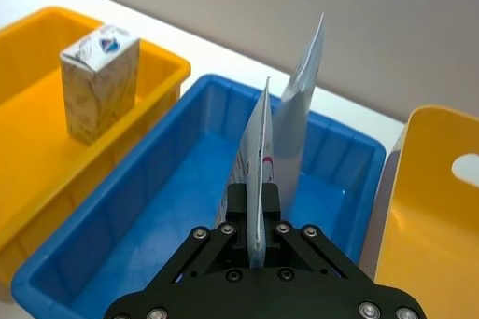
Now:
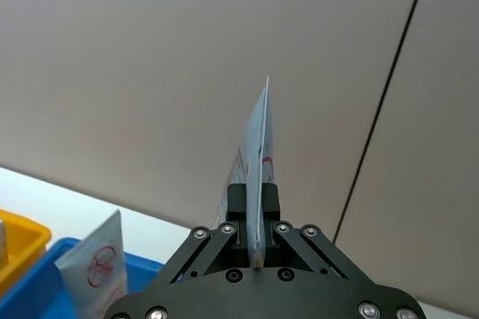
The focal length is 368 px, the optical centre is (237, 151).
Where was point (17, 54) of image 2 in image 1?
out of view
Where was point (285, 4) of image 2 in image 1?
out of view
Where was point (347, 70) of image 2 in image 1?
out of view
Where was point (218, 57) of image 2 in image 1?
out of view
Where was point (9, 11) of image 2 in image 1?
out of view
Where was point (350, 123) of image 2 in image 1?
out of view
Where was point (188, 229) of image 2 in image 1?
[331, 93]
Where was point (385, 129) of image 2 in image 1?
out of view
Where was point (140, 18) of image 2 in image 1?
out of view
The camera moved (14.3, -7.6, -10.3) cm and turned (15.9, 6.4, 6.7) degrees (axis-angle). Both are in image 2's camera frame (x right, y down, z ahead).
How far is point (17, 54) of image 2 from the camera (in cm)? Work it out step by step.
Match in image 1: out of view, so can't triangulate
Depth by eye ≈ 51.4 cm
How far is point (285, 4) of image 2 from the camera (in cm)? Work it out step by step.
Match in image 1: out of view, so can't triangulate
Depth by eye ≈ 38.2 cm
